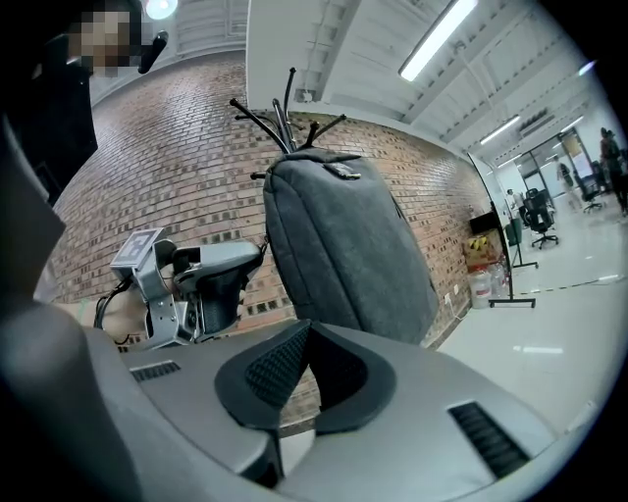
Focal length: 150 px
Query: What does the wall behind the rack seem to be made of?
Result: Brick, or a brick-look covering
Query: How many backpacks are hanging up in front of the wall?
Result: There is one backpack hanging there.
Query: Between point [442, 264] and point [177, 274], what's closest to the camera? Reply in plain English.
Result: Point [177, 274], it seems.
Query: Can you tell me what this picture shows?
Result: A fisheye view over a gripper shows a grey backpack hanging on a black rack by a brick wall, with a second gripper device to the left and an office area with chairs and people in the background on the right.
Query: What is the distance between the camera and the spot seen at [343, 245]? Report lengths in cm. Reply in plain English.
Result: Estimated at 17.1 centimetres.
